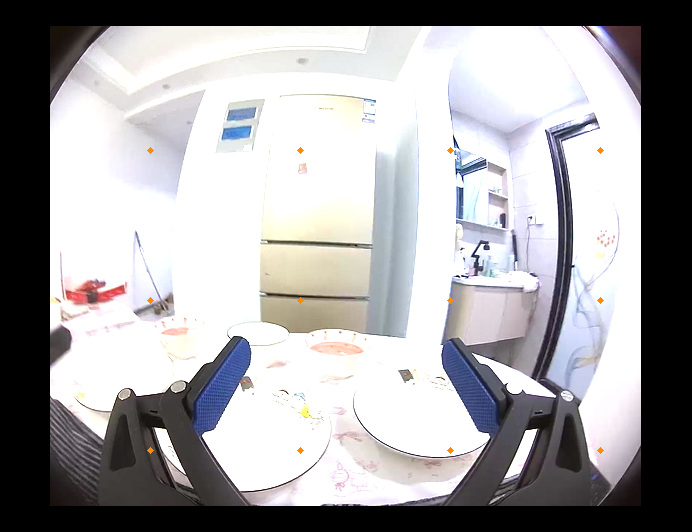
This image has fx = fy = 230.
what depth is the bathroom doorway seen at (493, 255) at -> 1.6 m.
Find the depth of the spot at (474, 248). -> 1.6 m.
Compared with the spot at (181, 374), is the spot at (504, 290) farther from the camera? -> Yes.
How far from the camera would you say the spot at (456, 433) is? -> 0.2 m.
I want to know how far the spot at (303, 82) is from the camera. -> 1.4 m.
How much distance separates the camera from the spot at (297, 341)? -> 0.5 m.
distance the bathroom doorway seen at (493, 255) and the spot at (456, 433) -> 1.8 m.
